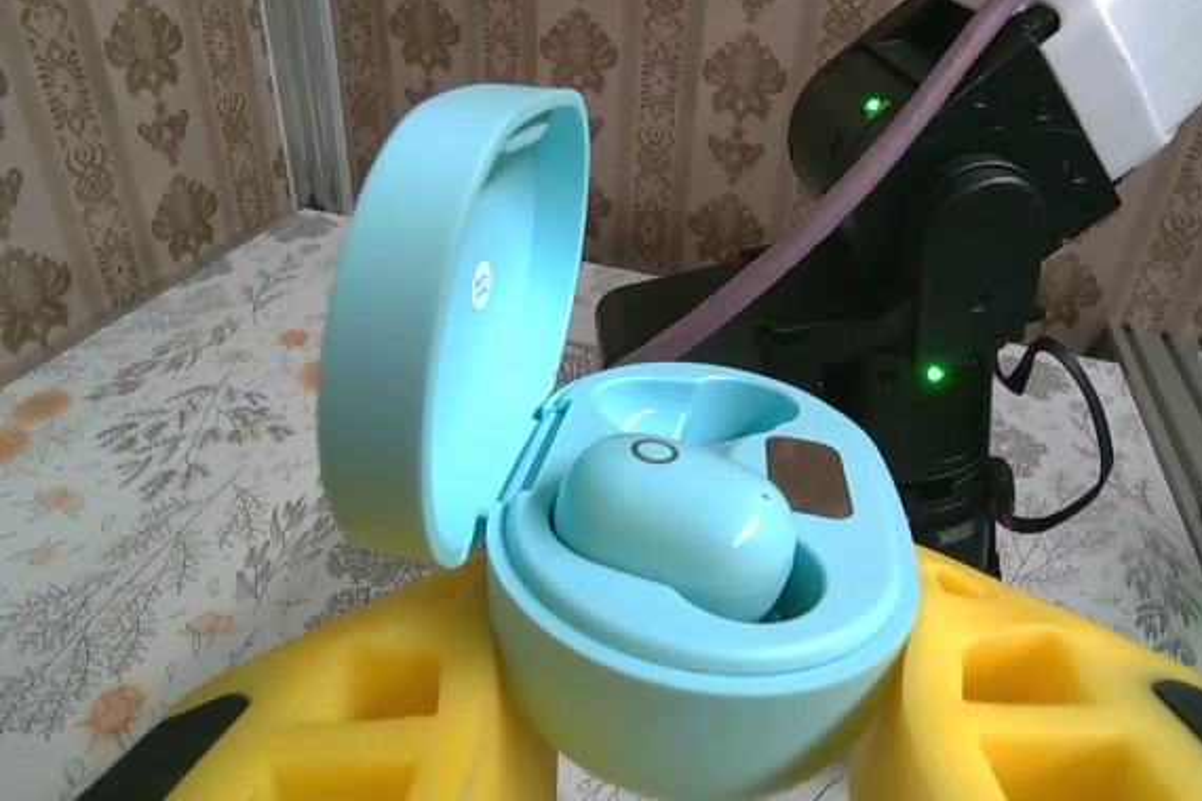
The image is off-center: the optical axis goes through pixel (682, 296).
Q1. Give three numbers, x, y, z, in mm: the position of the unseated earbud relative to the camera, with axes x right, y down, z forward.
A1. (-1, 17, 65)

Q2. Roughly where is the lid relative to the camera, in mm? Use x right, y down, z forward for the axes and give x, y, z.
A2. (-15, -9, 59)

